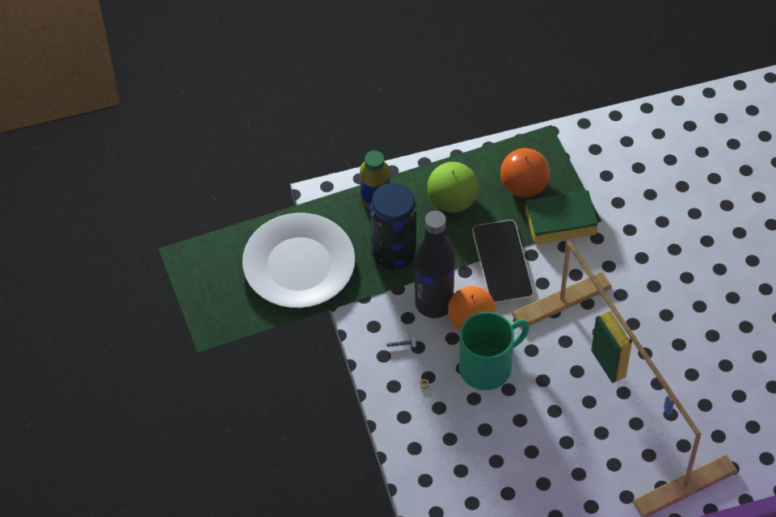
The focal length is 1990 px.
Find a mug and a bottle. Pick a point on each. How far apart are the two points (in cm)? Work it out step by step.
Mug: at (488, 349), depth ~ 303.6 cm
Bottle: at (373, 176), depth ~ 311.0 cm
Offset across the image ~ 32.0 cm
Depth offset = 311.0 - 303.6 = 7.4 cm
Distance = sqrt(offset across the image**2 + depth offset**2) = sqrt(32.0**2 + 7.4**2) = 32.8 cm
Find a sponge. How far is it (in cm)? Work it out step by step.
Position in the image: (611, 346)
Edges: (595, 321), (627, 371)
Size in the image = sqrt((627 - 595)**2 + (371 - 321)**2) = 59 px
True size ~ 8.9 cm
Distance = focal length * true size / size in the image = 1990 * 8.9 / 59 = 300.2 cm
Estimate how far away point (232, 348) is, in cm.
399.2
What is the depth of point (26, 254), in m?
4.120
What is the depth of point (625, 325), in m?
2.860
